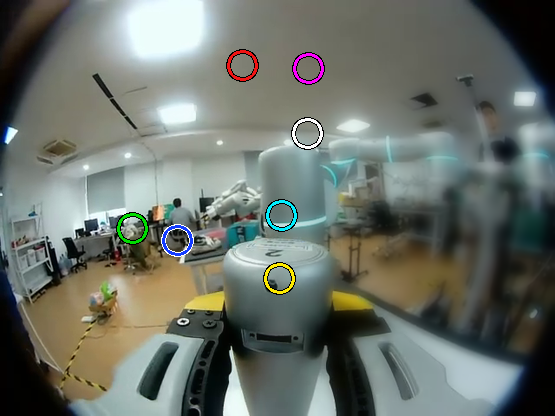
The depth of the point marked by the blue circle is 3.35 meters.
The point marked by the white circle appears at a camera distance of 4.21 meters.
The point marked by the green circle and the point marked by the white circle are 4.58 meters apart.
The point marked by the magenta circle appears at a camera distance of 1.70 meters.
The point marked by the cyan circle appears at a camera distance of 0.25 meters.
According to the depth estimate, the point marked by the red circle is 1.55 meters from the camera.
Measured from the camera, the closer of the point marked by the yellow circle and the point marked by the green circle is the point marked by the yellow circle.
